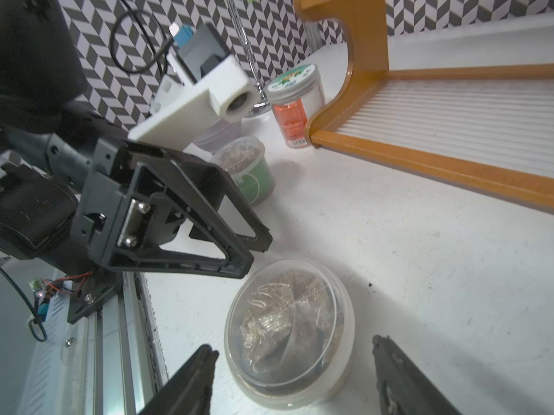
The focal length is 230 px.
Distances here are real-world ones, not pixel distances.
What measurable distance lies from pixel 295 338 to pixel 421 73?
0.39m

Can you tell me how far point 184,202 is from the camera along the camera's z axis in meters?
0.14

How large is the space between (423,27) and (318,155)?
1.460 feet

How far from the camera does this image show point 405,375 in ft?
0.22

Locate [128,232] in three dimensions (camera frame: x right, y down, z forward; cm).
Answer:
(-8.7, 1.4, 13.6)

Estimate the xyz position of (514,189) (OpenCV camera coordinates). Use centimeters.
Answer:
(16.9, -1.2, 16.6)

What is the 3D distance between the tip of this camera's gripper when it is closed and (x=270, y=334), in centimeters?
3.5

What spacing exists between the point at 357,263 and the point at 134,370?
8.49 inches

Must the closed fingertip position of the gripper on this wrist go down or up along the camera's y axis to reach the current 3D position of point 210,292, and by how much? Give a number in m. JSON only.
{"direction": "down", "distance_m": 0.027}

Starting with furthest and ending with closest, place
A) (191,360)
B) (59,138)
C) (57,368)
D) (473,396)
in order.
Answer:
(57,368), (59,138), (473,396), (191,360)

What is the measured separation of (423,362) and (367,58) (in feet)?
1.23

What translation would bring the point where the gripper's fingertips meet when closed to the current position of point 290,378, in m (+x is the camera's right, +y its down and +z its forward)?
(0.002, 0.023, 0.017)

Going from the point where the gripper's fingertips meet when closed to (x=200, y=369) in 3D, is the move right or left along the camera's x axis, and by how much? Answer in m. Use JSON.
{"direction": "left", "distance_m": 0.031}

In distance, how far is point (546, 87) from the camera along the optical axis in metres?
0.24

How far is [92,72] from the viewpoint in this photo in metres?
0.52

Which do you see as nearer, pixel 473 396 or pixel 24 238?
pixel 473 396

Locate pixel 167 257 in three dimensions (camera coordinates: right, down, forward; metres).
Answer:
(-0.070, 0.030, 0.146)

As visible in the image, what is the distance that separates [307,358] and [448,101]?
1.069 ft

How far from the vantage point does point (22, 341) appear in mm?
284

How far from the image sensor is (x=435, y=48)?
41.8 cm

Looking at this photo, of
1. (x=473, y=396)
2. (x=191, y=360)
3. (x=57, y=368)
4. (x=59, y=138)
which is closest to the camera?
(x=191, y=360)

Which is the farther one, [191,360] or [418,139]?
[418,139]

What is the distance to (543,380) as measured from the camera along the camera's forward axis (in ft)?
0.38

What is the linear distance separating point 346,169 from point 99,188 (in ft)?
0.78

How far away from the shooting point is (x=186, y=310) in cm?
22.8

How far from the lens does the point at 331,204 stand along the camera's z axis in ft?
0.82

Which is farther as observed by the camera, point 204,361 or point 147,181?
point 147,181
